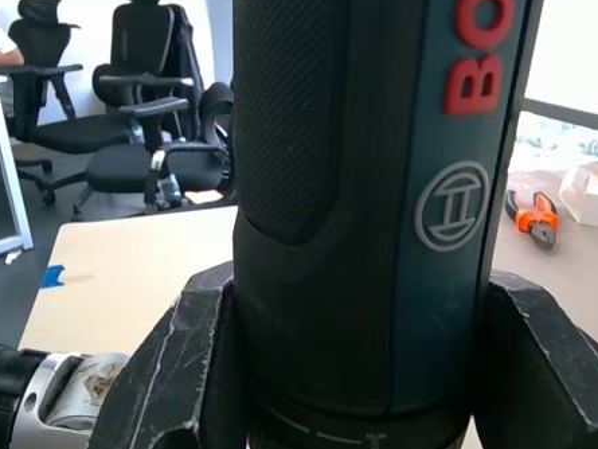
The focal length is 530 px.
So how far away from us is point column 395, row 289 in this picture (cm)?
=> ~6.2 centimeters
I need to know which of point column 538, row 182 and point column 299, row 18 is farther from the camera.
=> point column 538, row 182
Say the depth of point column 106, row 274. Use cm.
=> ~51.5 centimeters
